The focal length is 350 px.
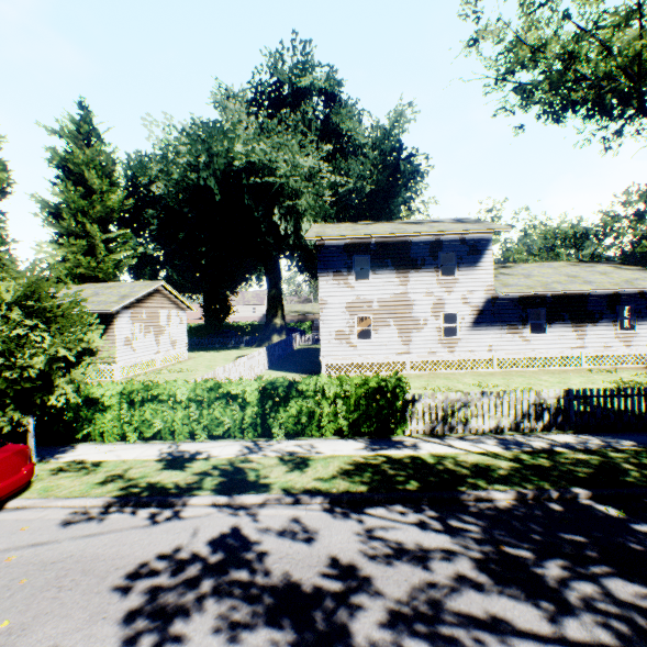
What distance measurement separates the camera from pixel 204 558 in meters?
5.71

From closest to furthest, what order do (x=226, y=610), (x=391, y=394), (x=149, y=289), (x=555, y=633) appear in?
1. (x=555, y=633)
2. (x=226, y=610)
3. (x=391, y=394)
4. (x=149, y=289)

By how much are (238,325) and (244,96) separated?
35126 mm

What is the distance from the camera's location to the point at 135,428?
11427 millimetres

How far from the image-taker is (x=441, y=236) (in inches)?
799

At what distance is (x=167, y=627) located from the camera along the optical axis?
14.7 ft

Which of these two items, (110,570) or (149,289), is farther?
(149,289)

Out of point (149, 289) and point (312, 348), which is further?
point (312, 348)

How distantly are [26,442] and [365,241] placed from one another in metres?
17.3

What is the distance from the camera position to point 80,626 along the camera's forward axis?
4.57 m

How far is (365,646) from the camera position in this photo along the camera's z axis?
162 inches

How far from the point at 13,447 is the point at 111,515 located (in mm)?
2781

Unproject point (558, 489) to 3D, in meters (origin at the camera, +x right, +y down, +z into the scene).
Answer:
(4.71, 3.30, 7.06)

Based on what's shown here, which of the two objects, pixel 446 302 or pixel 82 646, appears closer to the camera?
pixel 82 646

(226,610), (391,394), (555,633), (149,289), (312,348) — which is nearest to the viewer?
(555,633)

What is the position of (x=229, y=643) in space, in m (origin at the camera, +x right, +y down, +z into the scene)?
(-1.09, 3.71, 4.23)

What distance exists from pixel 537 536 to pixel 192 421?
8.97 m

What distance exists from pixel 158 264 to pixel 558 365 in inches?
2453

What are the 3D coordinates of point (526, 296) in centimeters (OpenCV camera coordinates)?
(1181, -163, 2013)

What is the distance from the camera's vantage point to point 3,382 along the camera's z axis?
7790mm

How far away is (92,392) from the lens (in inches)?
430

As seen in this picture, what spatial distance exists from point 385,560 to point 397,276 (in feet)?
54.8

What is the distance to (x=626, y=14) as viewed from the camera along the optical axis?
701 inches
